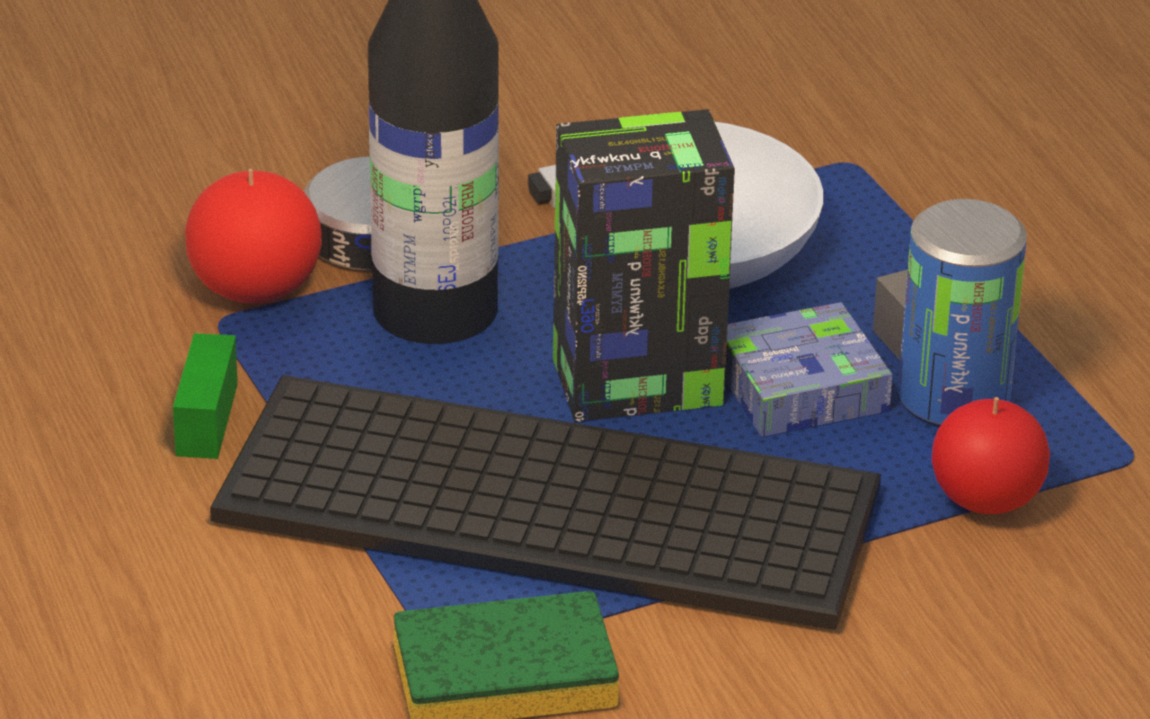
the can at <960, 307> z-depth:
2.15 m.
depth reading for the surface at <241, 173>:
2.28 m.
Euclidean the block at <205, 395>–the box at <805, 369>:
0.35 m.
